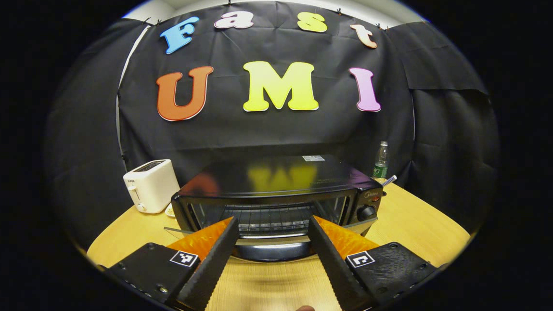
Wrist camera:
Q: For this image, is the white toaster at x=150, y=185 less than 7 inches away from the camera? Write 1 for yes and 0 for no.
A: 0
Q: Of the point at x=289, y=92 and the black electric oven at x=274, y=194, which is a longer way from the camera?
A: The point at x=289, y=92 sits farther back.
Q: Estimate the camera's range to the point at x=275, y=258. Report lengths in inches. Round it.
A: It's about 8 inches away.
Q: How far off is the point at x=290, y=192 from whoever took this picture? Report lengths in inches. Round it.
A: 7 inches.
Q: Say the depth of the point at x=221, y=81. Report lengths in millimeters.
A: I'd estimate 579 millimeters.
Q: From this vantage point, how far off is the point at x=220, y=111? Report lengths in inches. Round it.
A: I'd estimate 24 inches.
